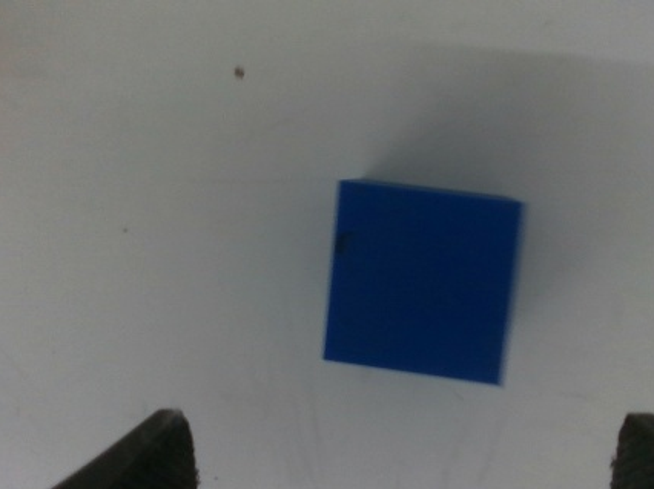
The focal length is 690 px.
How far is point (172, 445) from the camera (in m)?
0.110
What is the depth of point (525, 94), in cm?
21.9
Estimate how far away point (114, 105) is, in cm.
23.3
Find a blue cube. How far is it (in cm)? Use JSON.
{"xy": [424, 239], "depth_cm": 18.4}
